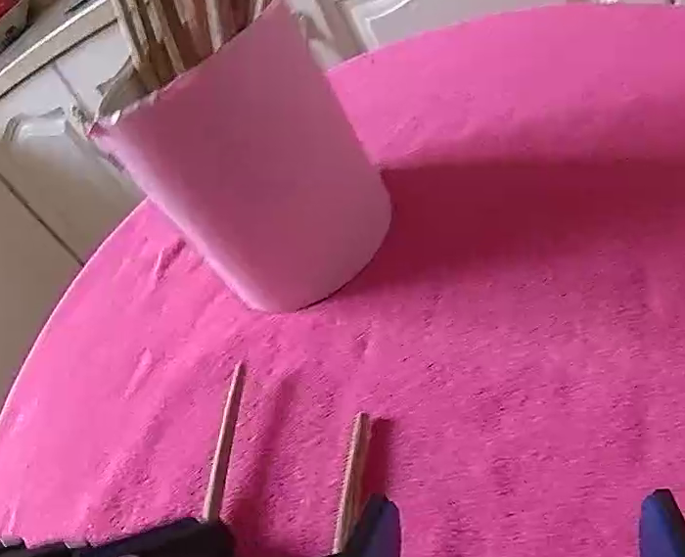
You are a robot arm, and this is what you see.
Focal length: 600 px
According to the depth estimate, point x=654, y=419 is 0.149 meters from the camera.
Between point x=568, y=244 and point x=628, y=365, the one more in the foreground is point x=628, y=365.
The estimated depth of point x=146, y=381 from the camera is 0.270 meters.
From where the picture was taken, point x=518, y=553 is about 0.145 meters away.
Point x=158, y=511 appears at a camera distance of 0.218 meters.
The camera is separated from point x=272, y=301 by 0.247 meters.
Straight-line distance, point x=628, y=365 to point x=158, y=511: 0.181 meters.
